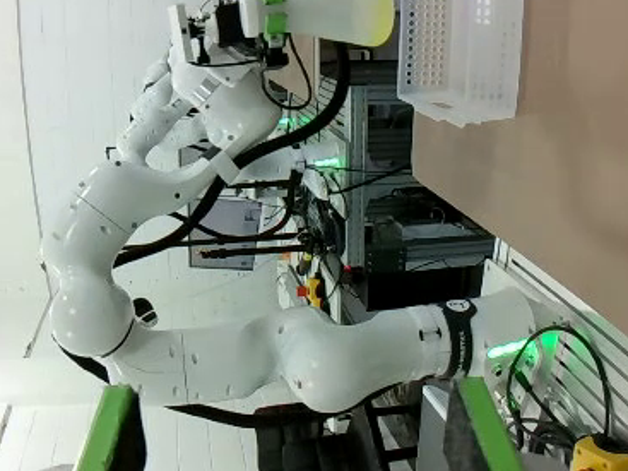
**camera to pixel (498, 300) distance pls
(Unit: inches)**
Roughly 36.3 inches

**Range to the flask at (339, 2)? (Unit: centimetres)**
Roughly 68.9 centimetres

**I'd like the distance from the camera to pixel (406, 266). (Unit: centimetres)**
Roughly 213.7 centimetres

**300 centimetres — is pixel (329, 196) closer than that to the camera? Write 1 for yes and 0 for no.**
1

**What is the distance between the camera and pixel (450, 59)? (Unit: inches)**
Roughly 32.6 inches

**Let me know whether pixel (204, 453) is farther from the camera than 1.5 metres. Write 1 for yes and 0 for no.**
1

